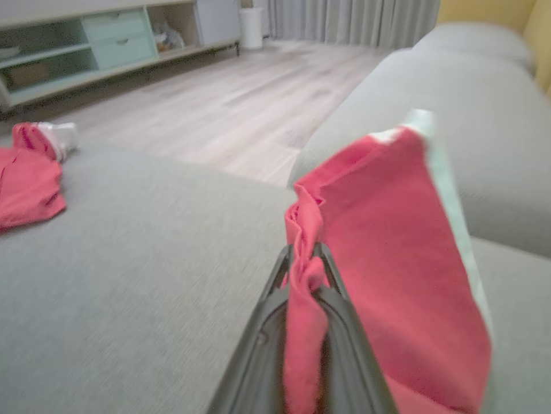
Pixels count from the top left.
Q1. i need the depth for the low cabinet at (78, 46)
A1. It's about 1822 millimetres away.

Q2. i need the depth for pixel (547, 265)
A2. It's about 253 millimetres away.

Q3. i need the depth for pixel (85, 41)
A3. It's about 1829 millimetres away.

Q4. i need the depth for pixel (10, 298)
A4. It's about 261 millimetres away.

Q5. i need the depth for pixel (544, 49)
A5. It's about 1165 millimetres away.

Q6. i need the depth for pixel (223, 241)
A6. It's about 297 millimetres away.

